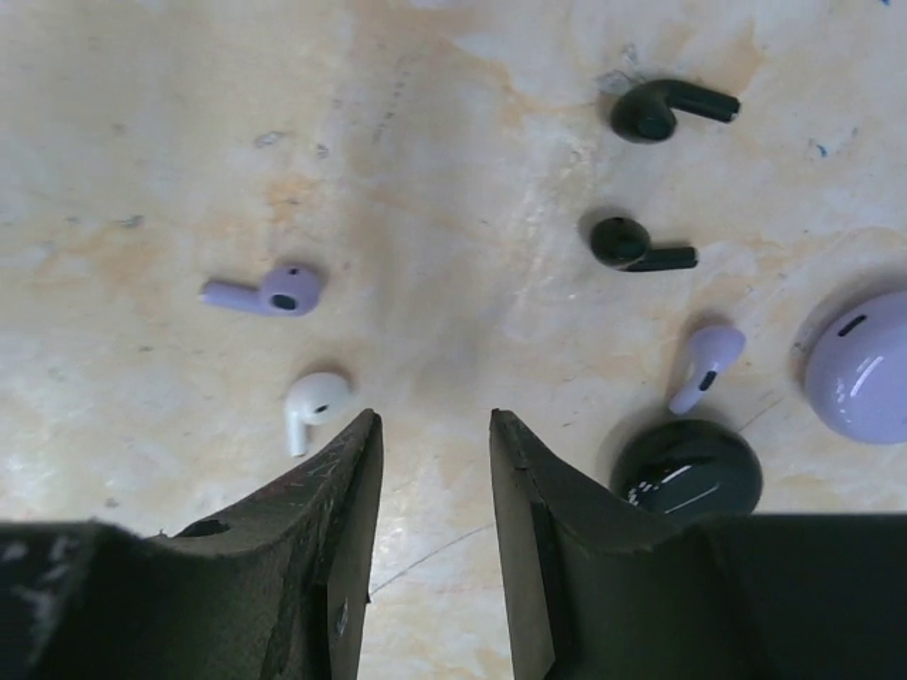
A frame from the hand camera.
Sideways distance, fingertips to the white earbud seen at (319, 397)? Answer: 3.7 cm to the left
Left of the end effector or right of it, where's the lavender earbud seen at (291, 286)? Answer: left
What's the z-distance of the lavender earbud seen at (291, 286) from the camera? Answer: 14.1 cm
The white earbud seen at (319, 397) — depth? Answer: 17.1 cm
